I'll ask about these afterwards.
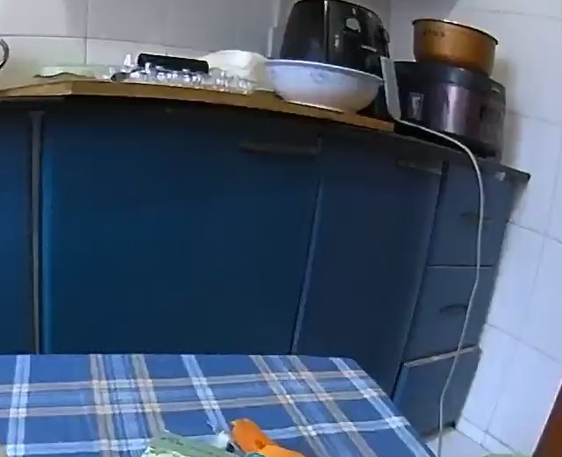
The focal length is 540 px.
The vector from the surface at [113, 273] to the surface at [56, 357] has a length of 10.3 inches.
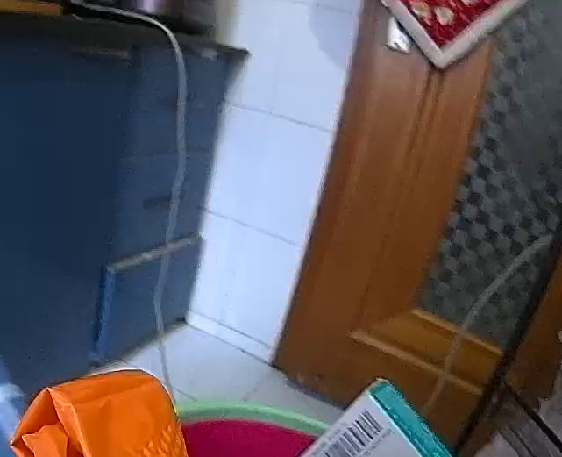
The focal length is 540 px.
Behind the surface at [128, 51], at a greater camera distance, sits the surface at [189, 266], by 19.3 inches.
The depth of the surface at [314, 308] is 51.2 inches.
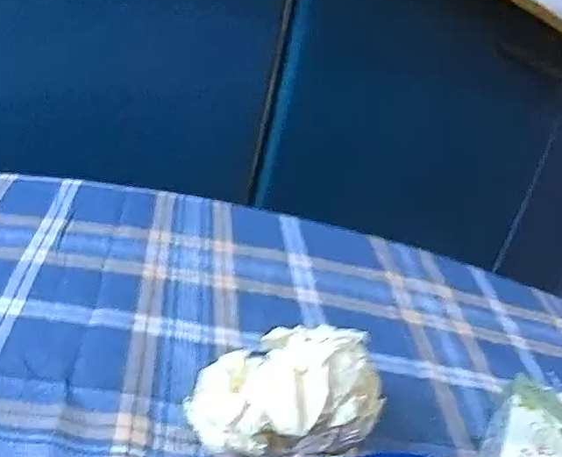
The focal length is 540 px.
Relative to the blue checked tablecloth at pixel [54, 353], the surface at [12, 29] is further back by 8.3 inches.
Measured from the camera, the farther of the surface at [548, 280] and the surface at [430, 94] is the surface at [548, 280].
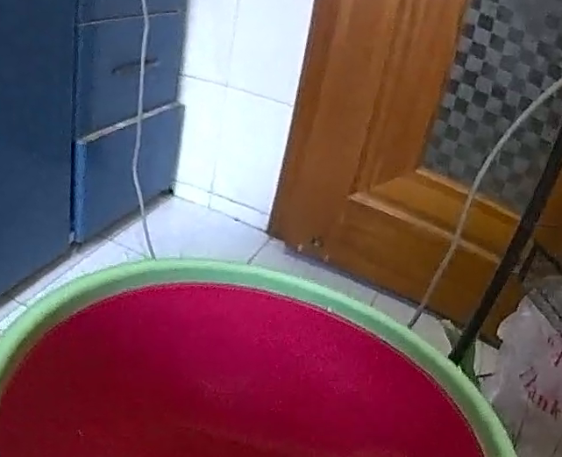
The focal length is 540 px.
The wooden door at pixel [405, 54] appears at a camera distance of 41.0 inches.
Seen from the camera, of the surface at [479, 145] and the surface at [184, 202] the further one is the surface at [184, 202].
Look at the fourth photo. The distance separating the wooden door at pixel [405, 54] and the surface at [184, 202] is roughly 27.8 inches.
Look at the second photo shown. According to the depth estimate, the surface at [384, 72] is 44.7 inches from the camera.
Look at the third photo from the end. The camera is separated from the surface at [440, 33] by 40.8 inches.
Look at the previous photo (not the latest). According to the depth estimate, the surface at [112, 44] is 18.3 inches from the camera.
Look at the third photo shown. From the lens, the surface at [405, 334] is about 11.6 inches away.
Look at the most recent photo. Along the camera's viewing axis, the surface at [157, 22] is 43.6 inches out.
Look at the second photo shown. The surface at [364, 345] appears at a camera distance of 49.8 inches.
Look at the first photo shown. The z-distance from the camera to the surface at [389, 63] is 44.7 inches.
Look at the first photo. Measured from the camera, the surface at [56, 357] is 17.4 inches away.
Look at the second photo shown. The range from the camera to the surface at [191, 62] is 45.1 inches.
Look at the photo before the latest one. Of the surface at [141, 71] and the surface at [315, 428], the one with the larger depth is the surface at [141, 71].
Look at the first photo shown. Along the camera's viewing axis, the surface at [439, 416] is 57.1 inches out.
